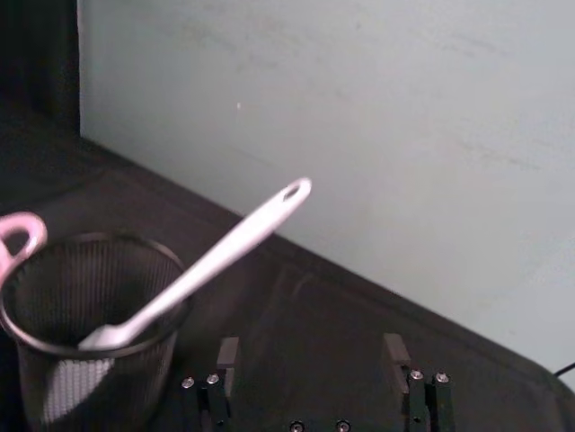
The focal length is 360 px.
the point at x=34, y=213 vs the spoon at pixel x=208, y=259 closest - The spoon at pixel x=208, y=259
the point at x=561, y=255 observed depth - 24.8 inches
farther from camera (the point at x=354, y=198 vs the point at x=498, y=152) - The point at x=354, y=198
